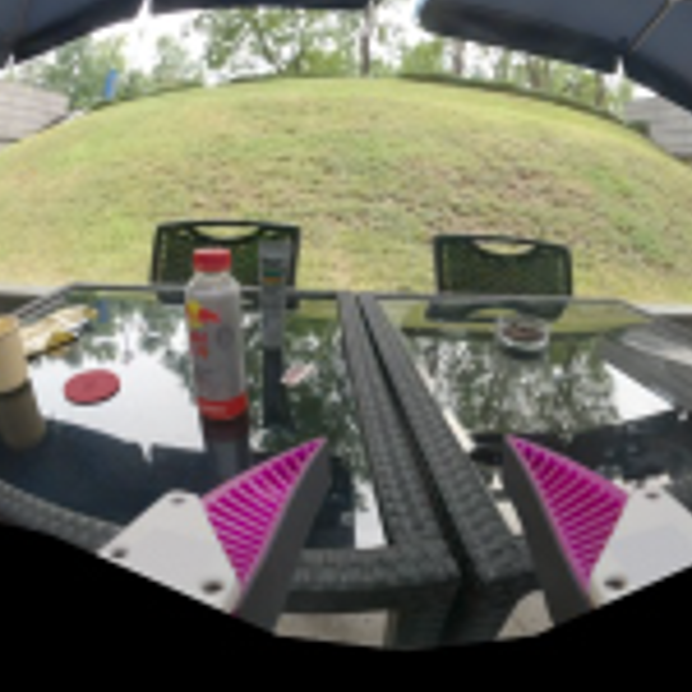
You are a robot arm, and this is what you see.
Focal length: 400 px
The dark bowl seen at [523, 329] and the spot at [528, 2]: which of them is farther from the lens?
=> the spot at [528, 2]
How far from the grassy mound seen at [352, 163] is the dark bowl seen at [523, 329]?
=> 11.6 feet
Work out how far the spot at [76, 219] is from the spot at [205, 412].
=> 13.3 feet
